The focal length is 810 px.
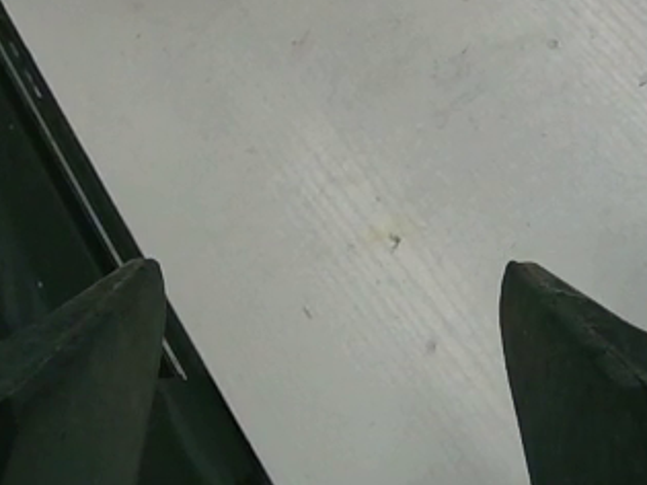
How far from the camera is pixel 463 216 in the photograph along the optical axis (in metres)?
0.326

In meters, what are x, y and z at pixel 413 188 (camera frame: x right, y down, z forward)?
(0.038, -0.023, 0.336)

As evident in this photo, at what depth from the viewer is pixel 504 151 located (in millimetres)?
320

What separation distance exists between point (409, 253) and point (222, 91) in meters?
0.122

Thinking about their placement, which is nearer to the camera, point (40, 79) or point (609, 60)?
point (609, 60)

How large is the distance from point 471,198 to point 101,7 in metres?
0.226

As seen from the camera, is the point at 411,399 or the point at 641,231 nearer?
the point at 641,231

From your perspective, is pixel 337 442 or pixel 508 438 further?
pixel 337 442

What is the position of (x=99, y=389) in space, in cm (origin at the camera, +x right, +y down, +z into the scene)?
(-3.1, 2.0, 11.4)

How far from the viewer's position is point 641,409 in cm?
8.3

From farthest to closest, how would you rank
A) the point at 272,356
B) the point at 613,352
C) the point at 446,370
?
1. the point at 272,356
2. the point at 446,370
3. the point at 613,352

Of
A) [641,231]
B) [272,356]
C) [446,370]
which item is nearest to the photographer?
[641,231]

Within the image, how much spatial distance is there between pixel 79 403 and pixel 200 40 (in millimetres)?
308

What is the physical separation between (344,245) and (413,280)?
0.035m

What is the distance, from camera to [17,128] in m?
0.439

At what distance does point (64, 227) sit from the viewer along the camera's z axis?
0.419 m

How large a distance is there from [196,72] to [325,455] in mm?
187

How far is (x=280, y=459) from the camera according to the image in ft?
1.170

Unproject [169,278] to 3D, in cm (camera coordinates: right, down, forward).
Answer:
(-7.3, 1.7, 38.9)

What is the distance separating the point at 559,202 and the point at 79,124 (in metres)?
0.249

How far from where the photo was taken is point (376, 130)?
1.131ft

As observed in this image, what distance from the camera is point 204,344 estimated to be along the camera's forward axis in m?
0.378

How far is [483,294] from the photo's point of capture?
32.1cm
